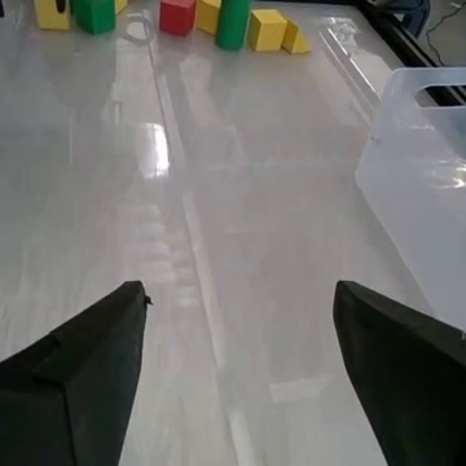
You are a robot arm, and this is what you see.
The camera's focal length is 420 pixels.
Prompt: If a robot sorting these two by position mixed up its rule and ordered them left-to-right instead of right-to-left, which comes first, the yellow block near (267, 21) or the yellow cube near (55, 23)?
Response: the yellow cube

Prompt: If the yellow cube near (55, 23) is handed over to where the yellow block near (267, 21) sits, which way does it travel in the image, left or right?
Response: right

